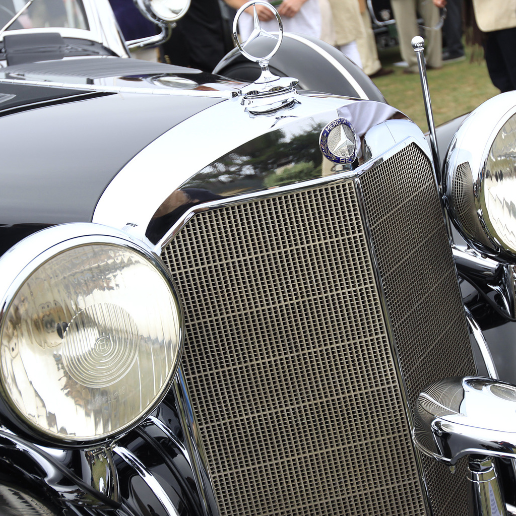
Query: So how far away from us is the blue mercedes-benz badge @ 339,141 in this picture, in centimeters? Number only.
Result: 145
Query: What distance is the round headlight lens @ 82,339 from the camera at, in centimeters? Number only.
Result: 133
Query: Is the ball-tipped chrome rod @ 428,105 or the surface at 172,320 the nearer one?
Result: surface at 172,320
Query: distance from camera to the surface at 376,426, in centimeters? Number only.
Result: 149
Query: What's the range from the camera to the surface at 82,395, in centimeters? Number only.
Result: 133
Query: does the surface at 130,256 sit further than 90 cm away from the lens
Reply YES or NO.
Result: YES
